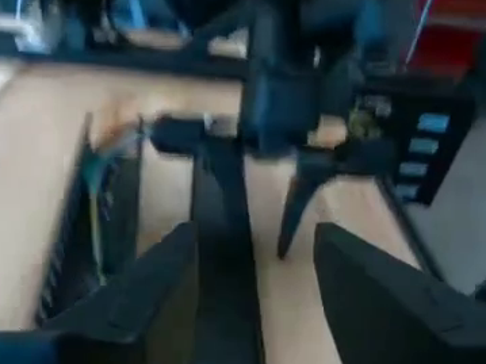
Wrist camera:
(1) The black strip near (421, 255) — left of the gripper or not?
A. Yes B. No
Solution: B
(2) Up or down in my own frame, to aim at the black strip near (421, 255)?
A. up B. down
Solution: B
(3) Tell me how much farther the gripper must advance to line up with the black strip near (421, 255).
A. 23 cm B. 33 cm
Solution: A
